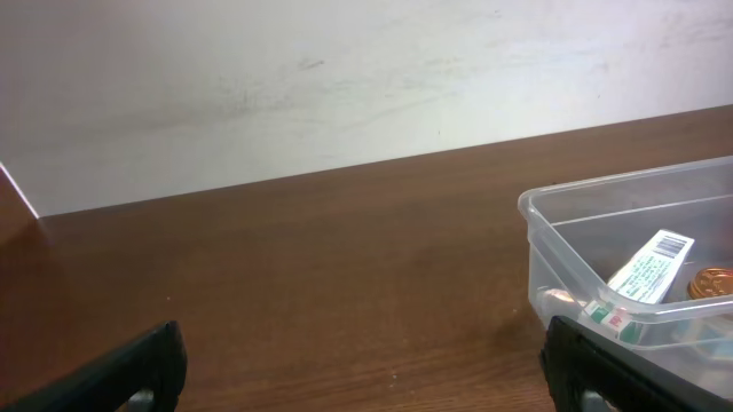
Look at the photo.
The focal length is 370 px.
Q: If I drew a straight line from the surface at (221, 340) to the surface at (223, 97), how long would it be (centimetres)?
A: Roughly 36.6 centimetres.
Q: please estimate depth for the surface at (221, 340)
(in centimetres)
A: I'd say 32.9 centimetres.
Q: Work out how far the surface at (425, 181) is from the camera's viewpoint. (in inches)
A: Roughly 21.2 inches.
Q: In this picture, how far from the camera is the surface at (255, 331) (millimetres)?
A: About 333 millimetres from the camera.
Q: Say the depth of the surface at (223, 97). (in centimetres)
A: Approximately 54.8 centimetres.
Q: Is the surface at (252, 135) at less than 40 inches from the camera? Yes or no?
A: Yes.
